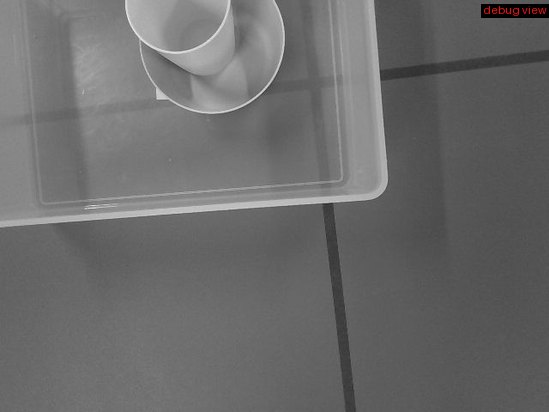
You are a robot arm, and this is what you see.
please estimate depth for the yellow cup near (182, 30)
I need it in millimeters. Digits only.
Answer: 360
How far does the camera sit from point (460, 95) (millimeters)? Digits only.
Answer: 364
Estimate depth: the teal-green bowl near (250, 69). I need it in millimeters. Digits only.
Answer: 369
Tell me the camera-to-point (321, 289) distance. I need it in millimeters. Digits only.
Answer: 374
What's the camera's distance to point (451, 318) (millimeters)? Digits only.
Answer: 371
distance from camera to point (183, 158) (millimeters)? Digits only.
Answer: 375
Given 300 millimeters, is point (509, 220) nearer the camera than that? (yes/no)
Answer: no
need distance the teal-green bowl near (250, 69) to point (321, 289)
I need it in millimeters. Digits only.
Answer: 215
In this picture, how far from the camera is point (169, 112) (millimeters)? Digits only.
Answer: 374
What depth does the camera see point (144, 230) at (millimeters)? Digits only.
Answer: 379
